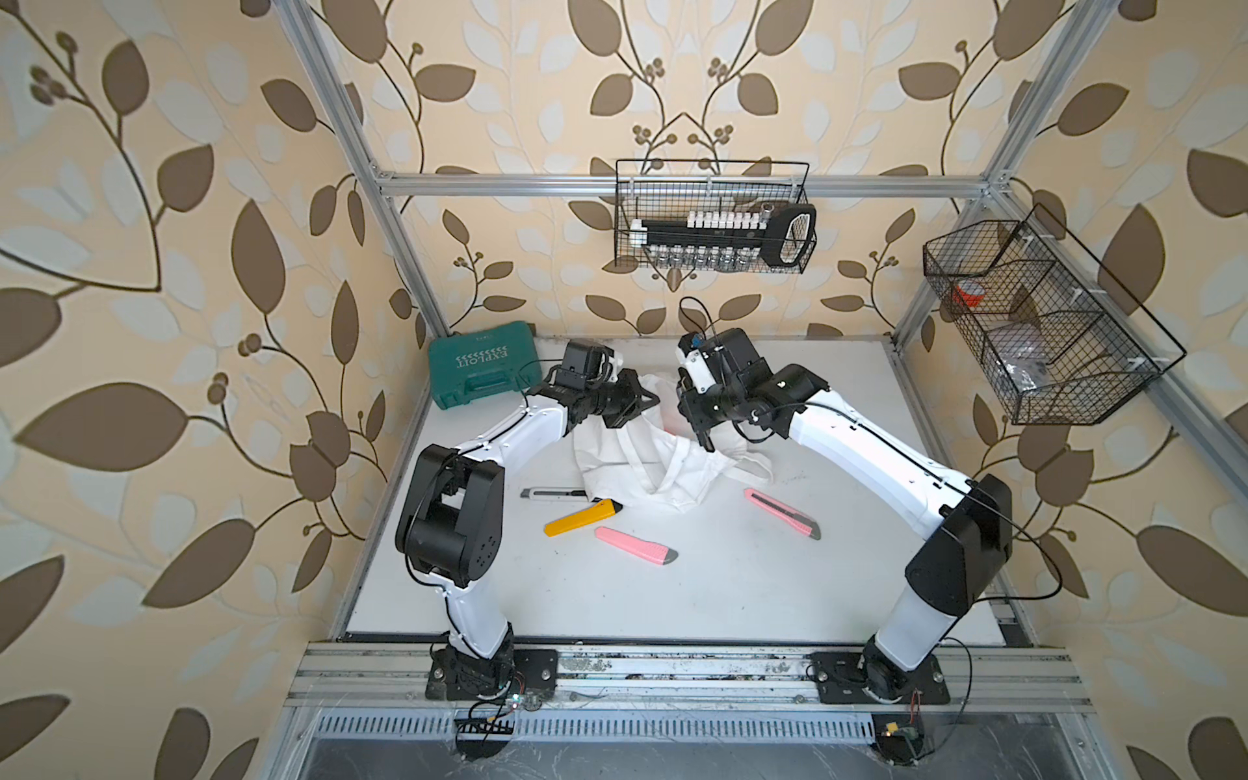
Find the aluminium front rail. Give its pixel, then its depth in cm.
(975, 681), 72.0 cm
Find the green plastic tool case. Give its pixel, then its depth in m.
(494, 360), 1.119 m
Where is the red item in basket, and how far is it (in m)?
(966, 292), 0.888 m
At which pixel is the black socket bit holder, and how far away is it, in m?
(702, 240), 0.873 m
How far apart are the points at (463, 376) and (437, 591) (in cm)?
62.6
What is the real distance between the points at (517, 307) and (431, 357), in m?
0.235
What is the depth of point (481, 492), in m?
0.487
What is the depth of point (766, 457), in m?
0.932
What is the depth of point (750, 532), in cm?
90.8
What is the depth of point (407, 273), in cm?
108.0
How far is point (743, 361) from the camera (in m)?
0.619
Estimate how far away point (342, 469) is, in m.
0.873
